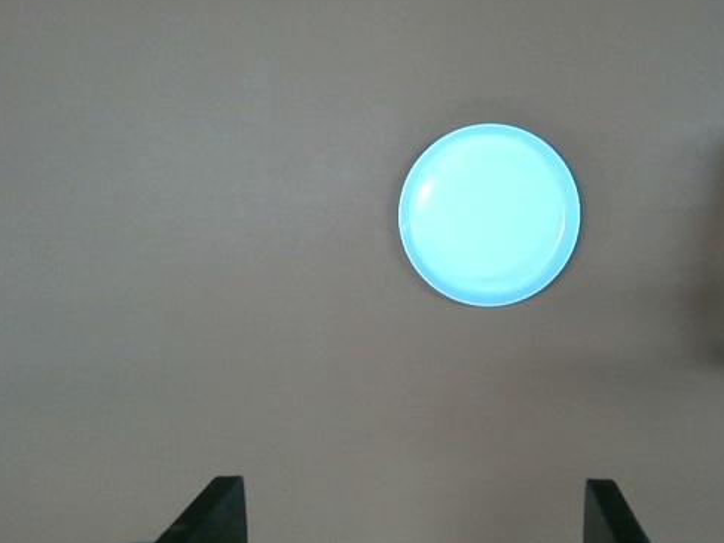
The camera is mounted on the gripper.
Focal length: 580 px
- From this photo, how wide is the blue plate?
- about 18.5 cm
